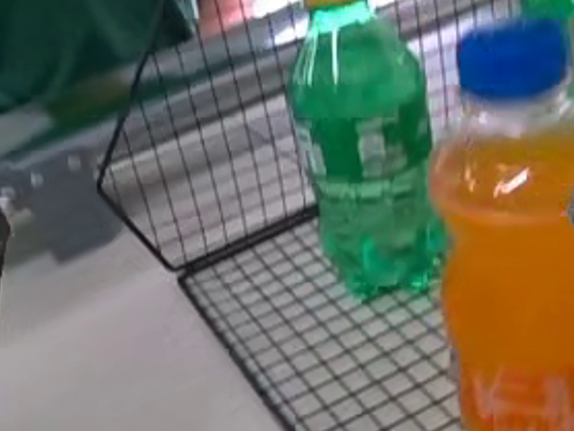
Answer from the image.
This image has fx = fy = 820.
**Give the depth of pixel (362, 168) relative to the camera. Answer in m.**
0.384 m.

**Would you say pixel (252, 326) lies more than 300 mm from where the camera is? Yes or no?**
Yes.

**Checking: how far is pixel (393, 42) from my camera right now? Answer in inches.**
14.4 in.

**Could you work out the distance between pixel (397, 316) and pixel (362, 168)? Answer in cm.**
7.4 cm.

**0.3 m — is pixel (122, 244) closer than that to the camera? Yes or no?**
No.

